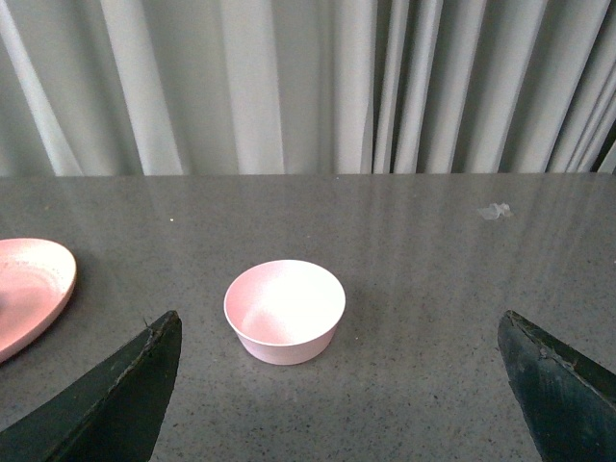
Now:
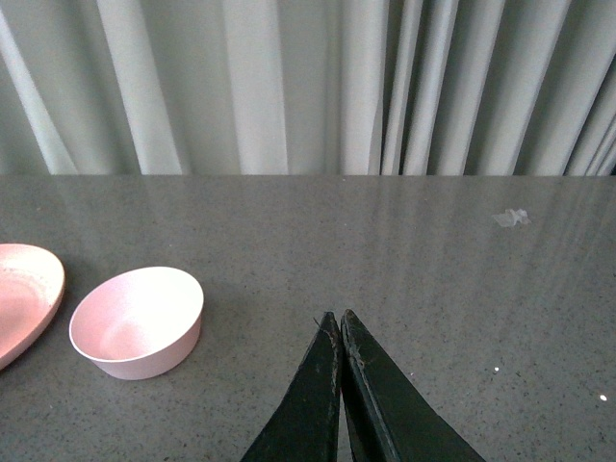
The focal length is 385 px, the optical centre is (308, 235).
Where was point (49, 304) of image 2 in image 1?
[62, 293]
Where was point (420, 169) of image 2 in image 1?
[409, 168]
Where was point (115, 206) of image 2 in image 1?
[120, 204]
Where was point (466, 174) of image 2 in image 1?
[453, 172]
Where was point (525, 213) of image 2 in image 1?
[507, 206]
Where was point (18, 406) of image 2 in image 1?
[38, 382]
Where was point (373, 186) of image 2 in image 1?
[365, 183]
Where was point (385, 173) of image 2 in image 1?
[376, 172]
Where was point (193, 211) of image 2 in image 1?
[195, 208]
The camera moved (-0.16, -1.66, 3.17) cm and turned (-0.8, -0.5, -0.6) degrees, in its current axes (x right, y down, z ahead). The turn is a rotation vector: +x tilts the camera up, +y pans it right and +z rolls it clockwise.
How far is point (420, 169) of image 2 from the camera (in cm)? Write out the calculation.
Match in image 1: (409, 168)
Lens distortion: small
Without the rotation = (409, 168) rotated by (0.8, 0.5, 0.6) degrees = (414, 163)
Disparity in x = 414 - 420 = -6 px, too small to triangulate
Estimated depth: about 67.4 cm
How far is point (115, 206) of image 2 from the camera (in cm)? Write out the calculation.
Match in image 1: (120, 204)
Lens distortion: small
Without the rotation = (120, 204) rotated by (0.8, 0.5, 0.6) degrees = (124, 197)
Disparity in x = 124 - 115 = 9 px, too small to triangulate
Estimated depth: about 60.0 cm
